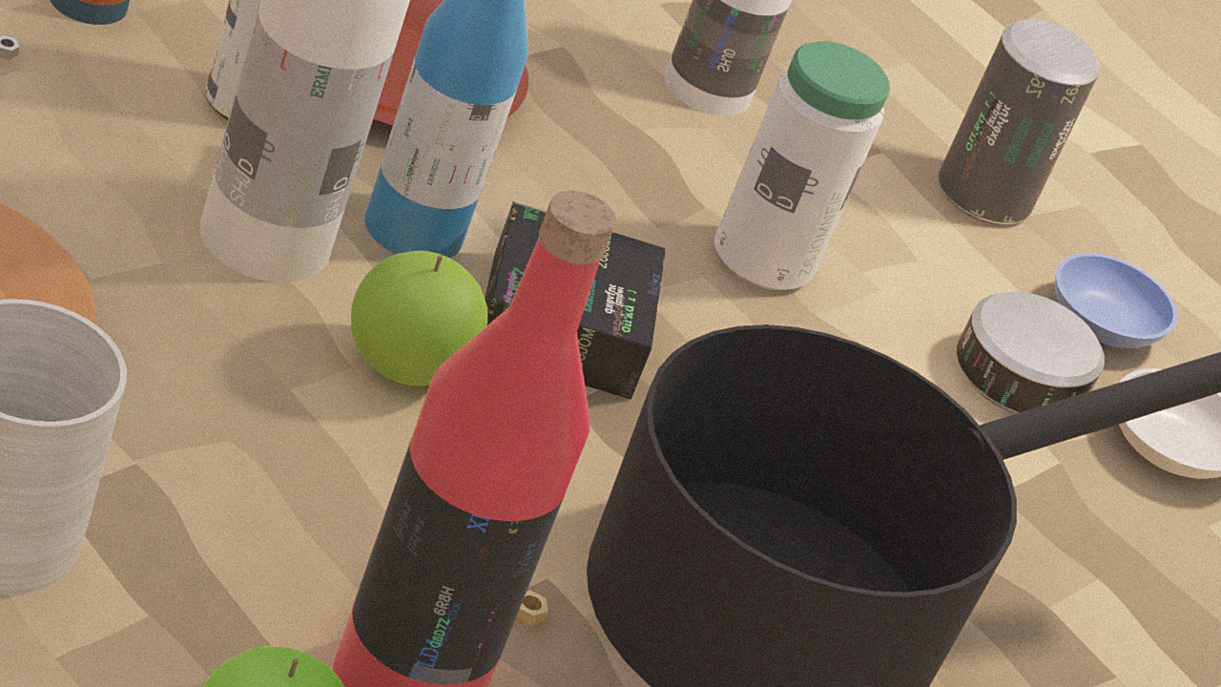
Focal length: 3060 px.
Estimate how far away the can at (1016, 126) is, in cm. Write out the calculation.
Actual size ~ 13.4 cm
Edge pixels: (974, 218), (1062, 27)
Size in pixels = sqrt((1062 - 974)**2 + (218 - 27)**2) = 210 px
Depth = focal length * actual size / size in pixels = 3060 * 13.4 / 210 = 195.3 cm
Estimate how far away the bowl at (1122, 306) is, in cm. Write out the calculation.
Actual size ~ 7.6 cm
Edge pixels: (1070, 257), (1158, 340)
Size in pixels = sqrt((1158 - 1070)**2 + (340 - 257)**2) = 121 px
Depth = focal length * actual size / size in pixels = 3060 * 7.6 / 121 = 192.2 cm
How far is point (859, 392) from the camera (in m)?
1.652
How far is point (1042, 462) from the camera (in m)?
1.803
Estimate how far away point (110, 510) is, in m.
1.539
